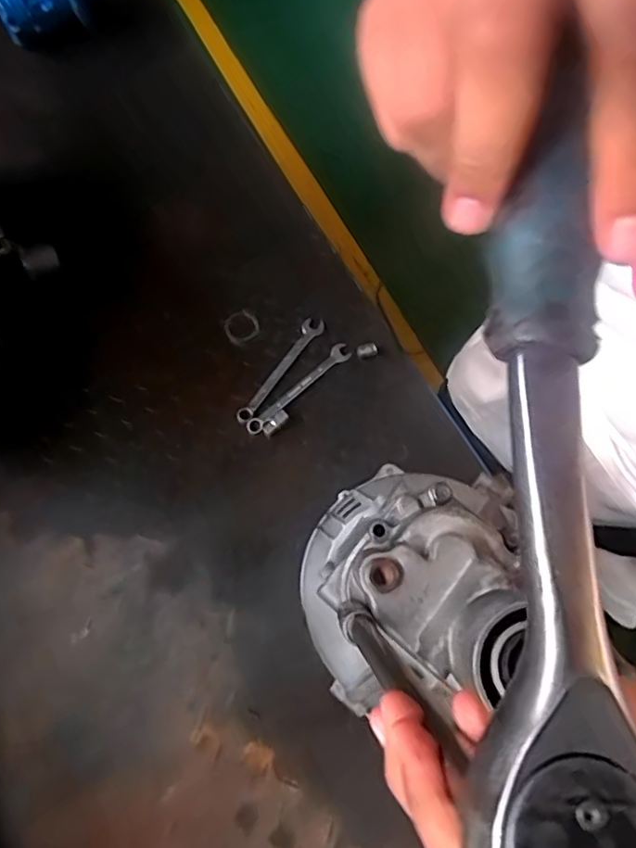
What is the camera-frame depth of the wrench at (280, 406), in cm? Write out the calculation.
Edges: (251, 435), (349, 349)
Real size across the line of sight ≈ 18.6 cm
Size in pixels = sqrt((349 - 251)^2 + (435 - 349)^2) = 130 px
Focal length ≈ 560 px
Depth = focal length * real size / size in pixels = 560 * 18.6 / 130 = 80.1 cm
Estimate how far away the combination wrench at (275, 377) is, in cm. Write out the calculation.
Edges: (319, 319), (236, 420)
Real size across the line of sight ≈ 19.2 cm
Size in pixels = sqrt((319 - 236)^2 + (420 - 319)^2) = 131 px
Depth = focal length * real size / size in pixels = 560 * 19.2 / 131 = 82.1 cm
